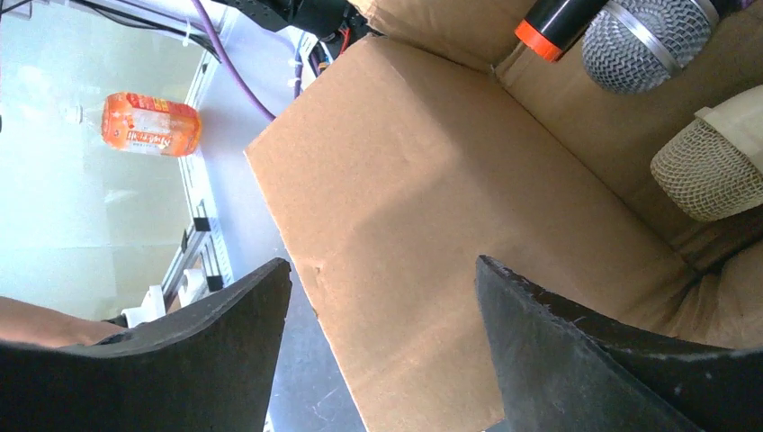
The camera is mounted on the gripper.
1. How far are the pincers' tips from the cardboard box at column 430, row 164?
about 5.4 cm
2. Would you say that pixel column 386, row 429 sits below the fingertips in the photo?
yes
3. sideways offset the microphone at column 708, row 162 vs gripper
14.0 cm to the right
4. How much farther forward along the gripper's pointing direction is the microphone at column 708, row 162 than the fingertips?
about 4.2 cm
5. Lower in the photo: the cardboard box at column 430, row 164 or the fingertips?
the fingertips
